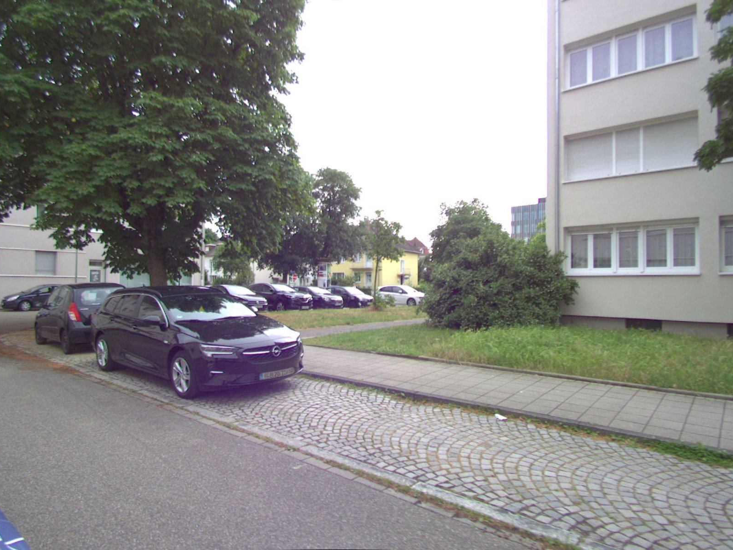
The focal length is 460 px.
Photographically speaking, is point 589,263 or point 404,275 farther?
point 404,275

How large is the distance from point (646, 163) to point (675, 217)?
5.56 feet

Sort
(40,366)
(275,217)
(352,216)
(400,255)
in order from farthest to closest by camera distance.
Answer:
(352,216) → (400,255) → (275,217) → (40,366)

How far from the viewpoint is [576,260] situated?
1474cm

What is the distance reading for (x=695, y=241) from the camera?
12.7 m

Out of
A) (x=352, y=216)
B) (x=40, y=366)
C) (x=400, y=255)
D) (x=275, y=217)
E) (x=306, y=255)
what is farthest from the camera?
(x=352, y=216)

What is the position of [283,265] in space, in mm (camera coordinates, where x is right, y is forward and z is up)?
(-8400, 45951, 975)

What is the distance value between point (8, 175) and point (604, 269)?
20.2 metres

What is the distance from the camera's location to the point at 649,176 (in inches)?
510

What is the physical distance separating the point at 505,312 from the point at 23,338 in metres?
13.5

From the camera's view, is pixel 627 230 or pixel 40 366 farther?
pixel 627 230

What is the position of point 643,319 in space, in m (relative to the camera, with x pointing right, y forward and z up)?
(7.73, 13.27, -1.21)

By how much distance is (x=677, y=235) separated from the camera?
12923 millimetres

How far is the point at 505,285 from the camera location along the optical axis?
13.2 metres

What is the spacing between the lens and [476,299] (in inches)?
513

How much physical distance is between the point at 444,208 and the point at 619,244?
63.9 feet

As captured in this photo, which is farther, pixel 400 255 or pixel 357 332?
pixel 400 255

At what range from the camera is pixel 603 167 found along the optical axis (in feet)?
45.7

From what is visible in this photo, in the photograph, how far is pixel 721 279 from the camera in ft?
39.3

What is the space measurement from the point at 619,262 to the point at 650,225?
4.09 ft

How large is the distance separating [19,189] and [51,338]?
760 cm

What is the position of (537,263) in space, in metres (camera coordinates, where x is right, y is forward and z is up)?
(4.96, 13.67, 0.33)

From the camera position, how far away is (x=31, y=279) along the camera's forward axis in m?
27.2
